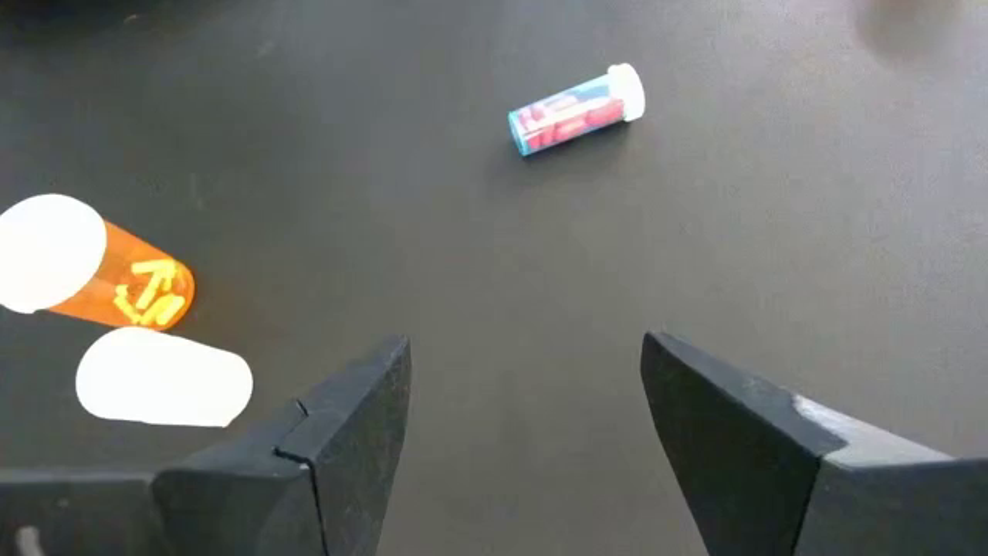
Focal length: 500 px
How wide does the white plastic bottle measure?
3.4 centimetres

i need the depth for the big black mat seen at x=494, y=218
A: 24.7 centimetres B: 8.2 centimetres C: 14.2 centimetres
A

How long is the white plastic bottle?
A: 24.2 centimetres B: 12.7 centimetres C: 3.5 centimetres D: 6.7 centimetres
D

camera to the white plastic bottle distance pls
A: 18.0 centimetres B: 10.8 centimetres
A

